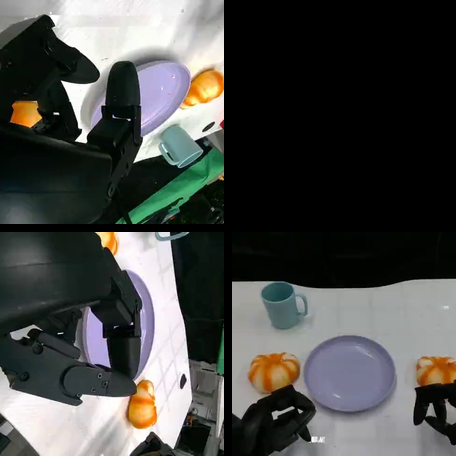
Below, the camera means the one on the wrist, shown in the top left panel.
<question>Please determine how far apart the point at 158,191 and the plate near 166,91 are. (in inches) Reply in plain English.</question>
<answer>That's roughly 27.9in.</answer>
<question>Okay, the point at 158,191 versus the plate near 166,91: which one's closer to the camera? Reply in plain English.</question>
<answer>That's the plate near 166,91.</answer>
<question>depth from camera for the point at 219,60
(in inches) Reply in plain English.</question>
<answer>Roughly 14.3in from the viewpoint.</answer>
